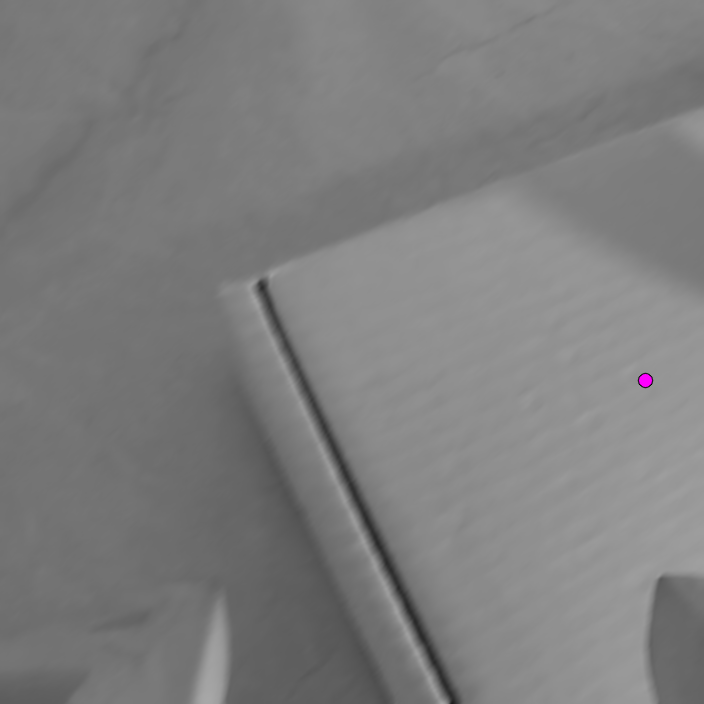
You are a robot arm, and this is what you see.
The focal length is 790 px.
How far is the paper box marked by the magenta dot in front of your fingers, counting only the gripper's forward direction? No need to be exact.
2 inches
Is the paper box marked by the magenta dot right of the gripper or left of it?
Right
